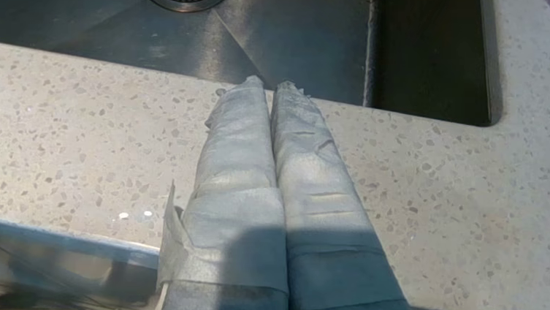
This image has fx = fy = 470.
From the camera's point of view, which is nearer: the spot at <397, 23> or the spot at <429, 274>? The spot at <429, 274>
does the spot at <132, 156> sit further than 10 cm away from the lens
(Y/N) Y
Of the spot at <143, 182> and the spot at <175, 62>, which one is farther from the camera? The spot at <175, 62>
